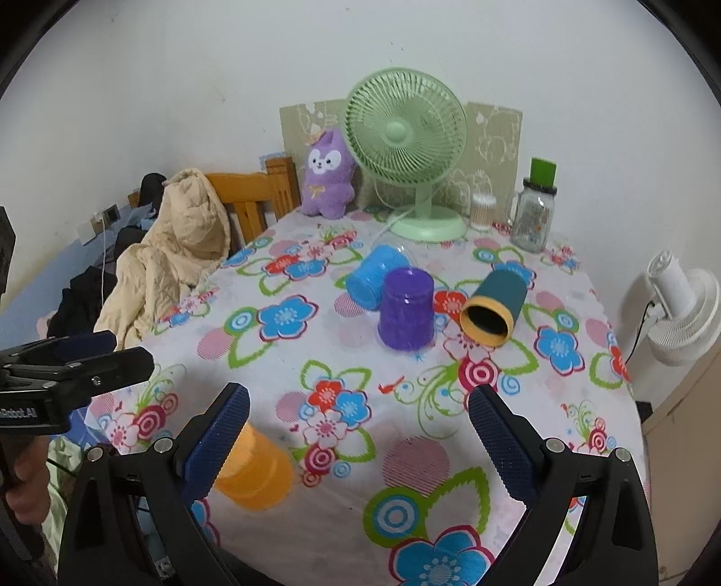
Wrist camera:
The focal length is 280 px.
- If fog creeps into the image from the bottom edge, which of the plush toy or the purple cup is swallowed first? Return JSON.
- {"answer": "the purple cup"}
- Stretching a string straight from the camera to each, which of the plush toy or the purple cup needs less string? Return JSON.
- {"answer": "the purple cup"}
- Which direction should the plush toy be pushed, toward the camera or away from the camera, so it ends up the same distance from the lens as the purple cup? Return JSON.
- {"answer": "toward the camera"}
